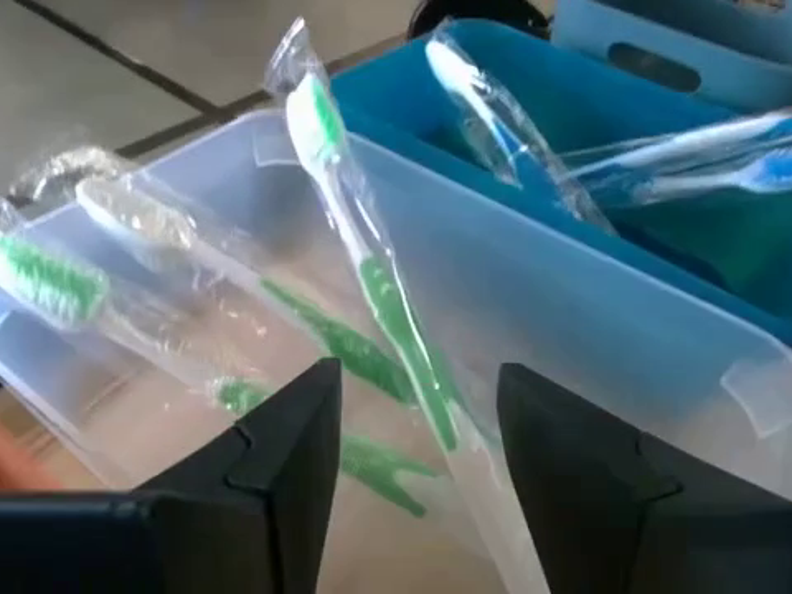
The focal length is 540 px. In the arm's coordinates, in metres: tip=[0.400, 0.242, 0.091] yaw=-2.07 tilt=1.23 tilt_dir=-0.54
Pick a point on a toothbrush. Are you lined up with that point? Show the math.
Toothbrush: pixel (147, 225)
Going straight down, the gripper lands at: (393, 506)
Gap right in the picture ≈ -0.071 m
Gap up in the picture ≈ 0.048 m
Picture right, in the arm's axes = (cos(yaw), sin(yaw)) = (cos(-2.07), sin(-2.07)) = (-0.479, -0.878)
Picture up, in the arm's axes = (-sin(yaw), cos(yaw)) = (0.878, -0.479)
Move = gap right * picture right + gap up * picture up = -0.071 * (-0.479, -0.878) + 0.048 * (0.878, -0.479) = (0.076, 0.039) m
Target = tip + move = (0.400, 0.242) + (0.076, 0.039) = (0.476, 0.281) m
Distance to move = sqrt(0.076^2 + 0.039^2) = 0.085 m
Lined up (within 0.02 m)? 0.085 >= 0.02, so no
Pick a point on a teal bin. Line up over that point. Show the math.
Teal bin: pixel (753, 254)
Going straight down, the gripper lands at: (393, 506)
Gap right in the picture ≈ 0.167 m
Gap up in the picture ≈ 0.128 m
Picture right, in the arm's axes = (cos(yaw), sin(yaw)) = (cos(-2.07), sin(-2.07)) = (-0.479, -0.878)
Picture up, in the arm's axes = (-sin(yaw), cos(yaw)) = (0.878, -0.479)
Move = gap right * picture right + gap up * picture up = 0.167 * (-0.479, -0.878) + 0.128 * (0.878, -0.479) = (0.032, -0.208) m
Target = tip + move = (0.400, 0.242) + (0.032, -0.208) = (0.432, 0.034) m
Distance to move = sqrt(0.032^2 + (-0.208)^2) = 0.210 m
Already lined up (within 0.02 m)? 0.210 >= 0.02, so no
